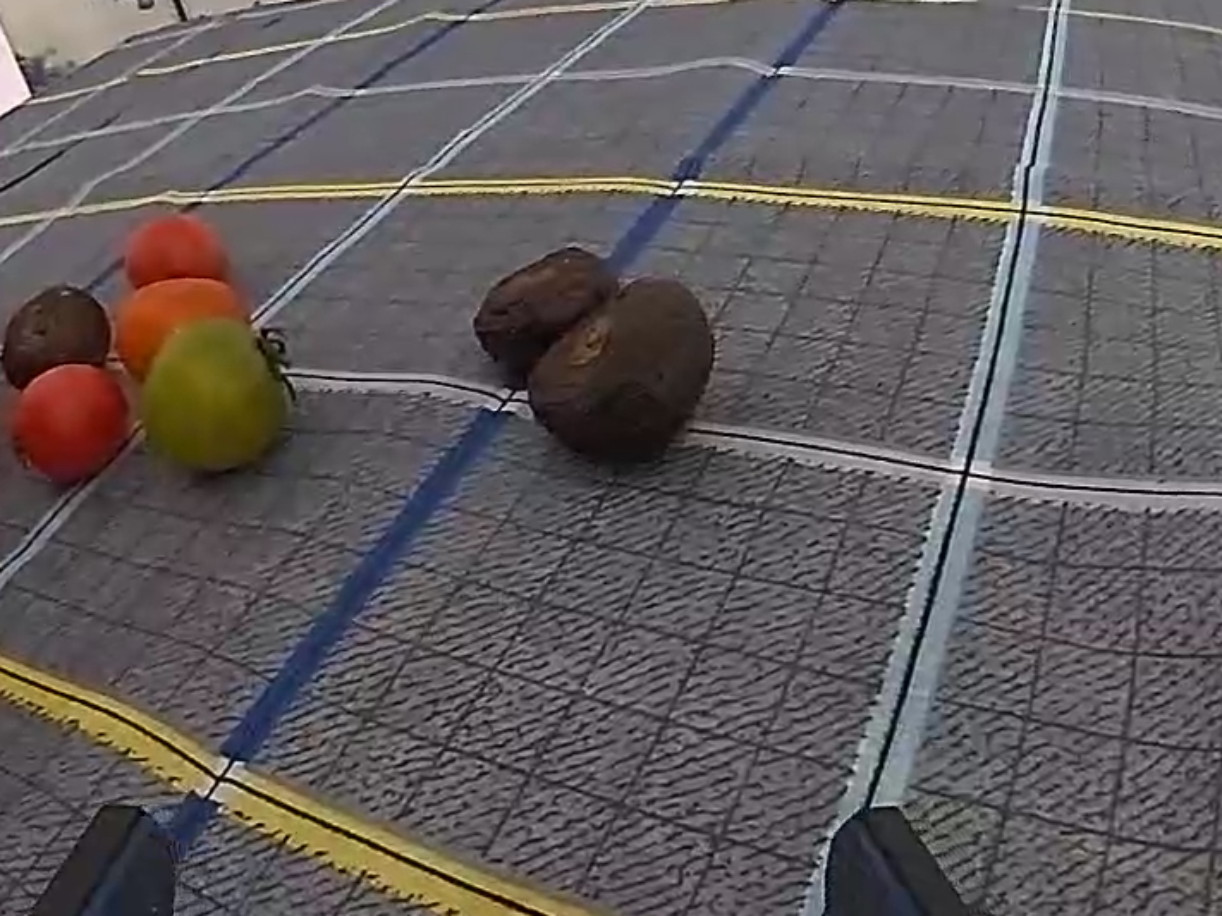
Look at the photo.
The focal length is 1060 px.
Operator: If a plate must go to the left of both the orange-red tomato at column 69, row 418 and the dark wrinkled fruit at column 556, row 293 in the image, which one must it go beside, the dark wrinkled fruit at column 556, row 293 or the orange-red tomato at column 69, row 418?
Robot: the orange-red tomato
Operator: Suppose the image is cut in two down the middle and only the left piece is saved. Is the orange-red tomato at column 69, row 418 in the saved piece?
Robot: yes
